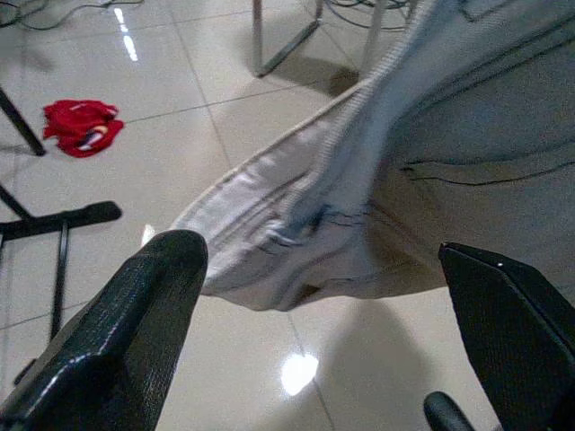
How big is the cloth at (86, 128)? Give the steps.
True span: about 20.6 cm
Edges: (45, 127), (119, 130)
Span in pixels = sqrt((119 - 45)^2 + (130 - 127)^2) = 74 px
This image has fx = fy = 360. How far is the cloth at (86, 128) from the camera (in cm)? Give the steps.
Distance = focal length * true span / span in pixels = 360 * 20.6 / 74 = 100.2 cm
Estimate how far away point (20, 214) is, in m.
0.84
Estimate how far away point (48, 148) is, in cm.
104.4
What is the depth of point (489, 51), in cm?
9.7
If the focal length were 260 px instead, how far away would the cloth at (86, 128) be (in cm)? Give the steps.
Distance = focal length * true span / span in pixels = 260 * 20.6 / 74 = 72.4 cm
